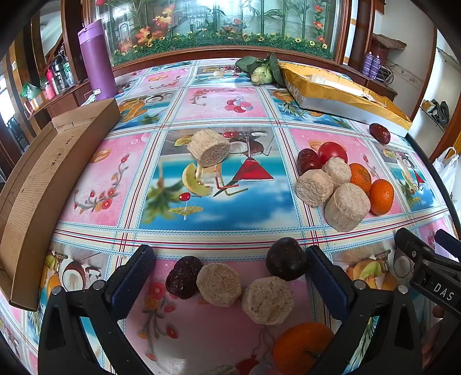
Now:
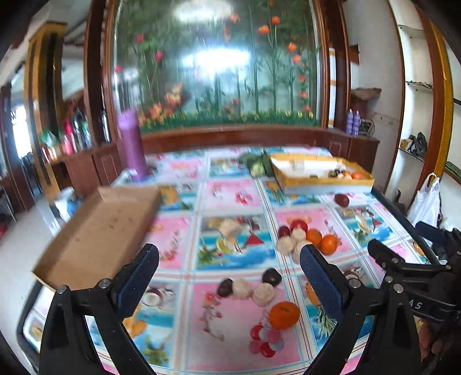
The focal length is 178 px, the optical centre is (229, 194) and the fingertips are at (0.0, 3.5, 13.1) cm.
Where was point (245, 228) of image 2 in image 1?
[237, 148]
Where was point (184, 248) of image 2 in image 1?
[128, 185]
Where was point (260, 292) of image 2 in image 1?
[260, 302]
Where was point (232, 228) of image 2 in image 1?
[214, 147]
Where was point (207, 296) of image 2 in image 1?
[151, 288]
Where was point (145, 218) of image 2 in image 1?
[84, 141]
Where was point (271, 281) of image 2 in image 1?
[288, 271]
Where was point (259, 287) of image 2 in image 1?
[259, 288]
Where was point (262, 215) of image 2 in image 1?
[267, 130]
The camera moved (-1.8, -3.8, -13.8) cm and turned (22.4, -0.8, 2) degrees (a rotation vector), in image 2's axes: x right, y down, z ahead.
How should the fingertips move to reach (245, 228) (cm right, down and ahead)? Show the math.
Same point in image 1: (237, 148)
Lens distortion: too large to triangulate
Depth by eye ~ 31.8 cm
Right of the camera = (x - centre x) * depth / focal length = (245 - 229) * 31.8 / 178 = 2.9 cm
Down from the camera = (y - centre y) * depth / focal length = (228 - 194) * 31.8 / 178 = 6.1 cm
From the fingertips = (right, down, depth) - fingertips = (2.9, 6.1, 31.8) - (0.0, 3.5, 13.1) = (2.9, 2.6, 18.7) cm
Between the fingers? no
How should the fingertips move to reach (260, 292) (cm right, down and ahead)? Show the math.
Same point in image 1: (260, 302)
Lens distortion: significant, but it mostly cancels in the depth
Without the rotation = (260, 302) rotated by (-22.4, 0.8, -2) degrees = (284, 435)
Parallax in y = 435 - 292 = 143 px
Pixels from centre = 435 - 194 = 241 px
Depth = (focal length * move down - pixels from centre * move ahead) / parallax = (178 * (-3.8) - 241 * (-13.8)) / 143 = (-676.4 - (-3325.8)) / 143 = 2649.4 / 143 = 18.5 cm
Right of the camera ~ 3.6 cm
Down from the camera ~ 11.7 cm
From the fingertips = (right, down, depth) - fingertips = (3.6, 11.7, 18.5) - (0.0, 3.5, 13.1) = (3.6, 8.2, 5.4) cm
Between the fingers? no
